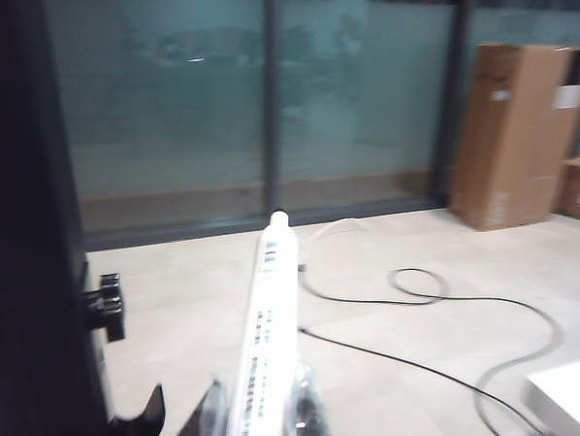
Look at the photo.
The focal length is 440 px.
1. The black knob at (107, 306) and pixel (26, 79): which one is nearer to the camera?
pixel (26, 79)
2. what depth is pixel (15, 17) at
Answer in mm.
98
3. Depth check: is pixel (259, 210) in front of pixel (61, 302) from the camera's point of view? (yes/no)
No
4. I'd like the distance from the camera to pixel (44, 92). Answer in mm.
112
5. how far the black knob at (107, 306) from pixel (44, 92)
Answer in mm.
69
